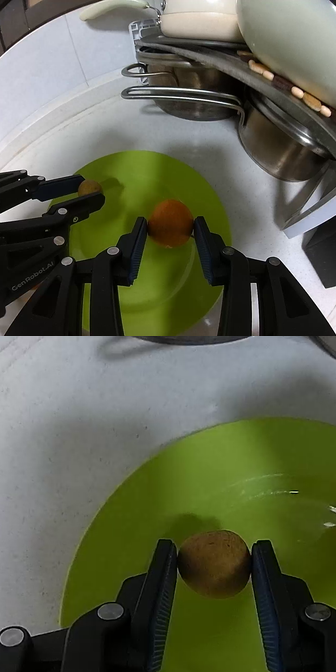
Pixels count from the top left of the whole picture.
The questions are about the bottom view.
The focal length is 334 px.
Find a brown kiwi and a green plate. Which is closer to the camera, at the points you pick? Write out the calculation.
Brown kiwi: pixel (213, 565), depth: about 11.1 cm
Green plate: pixel (131, 525), depth: about 15.6 cm
Comparison: 11.1 < 15.6
Answer: brown kiwi
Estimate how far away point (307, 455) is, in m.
0.183
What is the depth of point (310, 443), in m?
0.185
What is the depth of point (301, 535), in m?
0.168
